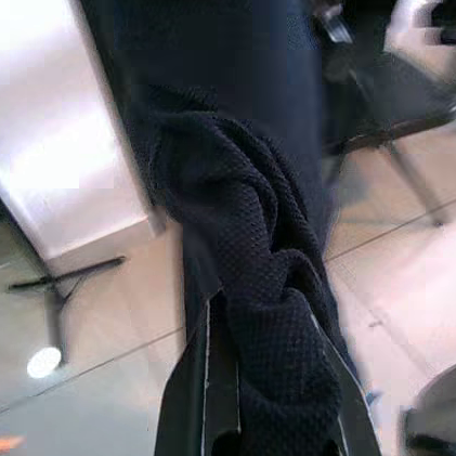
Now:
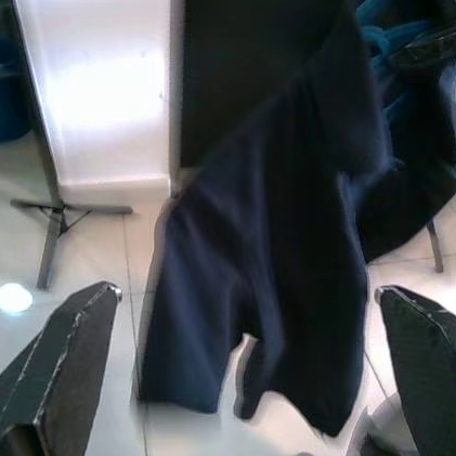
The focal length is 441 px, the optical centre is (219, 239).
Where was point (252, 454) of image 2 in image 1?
out of view
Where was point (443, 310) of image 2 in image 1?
on the gripper
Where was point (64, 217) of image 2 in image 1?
[58, 289]
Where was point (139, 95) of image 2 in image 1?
[90, 151]
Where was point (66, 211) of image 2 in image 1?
[59, 283]
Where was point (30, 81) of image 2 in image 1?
out of view
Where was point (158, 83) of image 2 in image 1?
[105, 133]
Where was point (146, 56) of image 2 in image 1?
[85, 116]
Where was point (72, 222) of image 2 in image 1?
[68, 291]
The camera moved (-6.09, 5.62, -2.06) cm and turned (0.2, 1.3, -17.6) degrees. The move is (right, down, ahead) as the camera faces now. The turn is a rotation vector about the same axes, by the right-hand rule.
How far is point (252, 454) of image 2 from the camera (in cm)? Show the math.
Match in image 1: out of view, so can't triangulate
Depth ~ 93.1 cm
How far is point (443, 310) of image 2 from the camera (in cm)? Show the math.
Match in image 1: it moves with the camera, so can't triangulate
Depth ~ 9.3 cm
